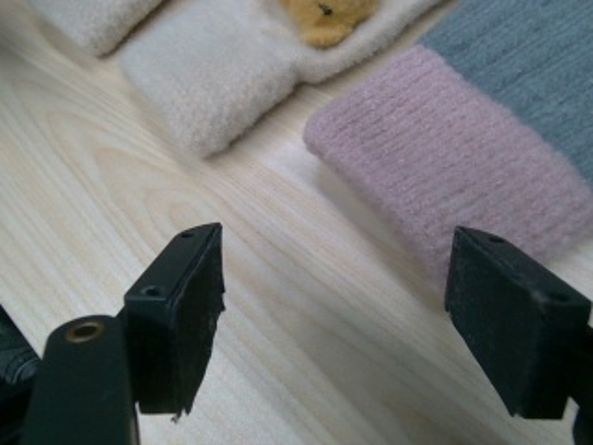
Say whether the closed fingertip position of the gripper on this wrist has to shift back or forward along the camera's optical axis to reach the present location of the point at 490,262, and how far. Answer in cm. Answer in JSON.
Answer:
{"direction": "back", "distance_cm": 3.5}

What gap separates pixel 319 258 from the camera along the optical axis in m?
0.135

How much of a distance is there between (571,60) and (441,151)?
56 mm

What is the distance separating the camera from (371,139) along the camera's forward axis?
5.02 inches

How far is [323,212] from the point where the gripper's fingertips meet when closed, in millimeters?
31

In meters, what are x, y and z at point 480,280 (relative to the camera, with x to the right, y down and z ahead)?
(0.037, 0.012, 0.080)

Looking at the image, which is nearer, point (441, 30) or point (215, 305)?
point (215, 305)

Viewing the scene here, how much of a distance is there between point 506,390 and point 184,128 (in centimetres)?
13.2

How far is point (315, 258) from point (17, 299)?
118 millimetres

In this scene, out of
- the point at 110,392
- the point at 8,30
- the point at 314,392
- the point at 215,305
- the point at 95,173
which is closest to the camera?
the point at 110,392

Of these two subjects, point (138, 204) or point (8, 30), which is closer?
point (138, 204)

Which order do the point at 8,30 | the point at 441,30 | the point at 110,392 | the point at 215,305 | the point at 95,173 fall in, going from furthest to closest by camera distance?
1. the point at 8,30
2. the point at 95,173
3. the point at 441,30
4. the point at 215,305
5. the point at 110,392

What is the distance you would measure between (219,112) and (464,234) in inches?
3.96

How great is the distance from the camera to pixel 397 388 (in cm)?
11.4

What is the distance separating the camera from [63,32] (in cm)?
19.8

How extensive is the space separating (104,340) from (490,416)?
9.9cm

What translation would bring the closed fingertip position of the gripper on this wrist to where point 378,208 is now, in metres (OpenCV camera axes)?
(0.016, -0.011, 0.008)

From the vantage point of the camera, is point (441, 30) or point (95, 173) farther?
point (95, 173)

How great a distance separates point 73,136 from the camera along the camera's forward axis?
18.5 centimetres

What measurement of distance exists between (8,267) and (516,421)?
7.38 inches

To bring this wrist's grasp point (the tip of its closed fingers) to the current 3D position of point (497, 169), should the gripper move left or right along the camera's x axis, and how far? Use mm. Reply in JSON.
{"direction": "right", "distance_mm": 49}

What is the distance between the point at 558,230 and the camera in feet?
0.356

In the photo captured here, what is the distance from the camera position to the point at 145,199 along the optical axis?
0.161 meters

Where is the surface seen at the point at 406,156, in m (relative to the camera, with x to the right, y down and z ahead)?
(0.033, -0.020, 0.122)

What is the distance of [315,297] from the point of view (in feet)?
0.426

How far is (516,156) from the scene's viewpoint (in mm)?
116

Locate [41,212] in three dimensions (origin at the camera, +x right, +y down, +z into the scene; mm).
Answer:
(-109, -4, 171)
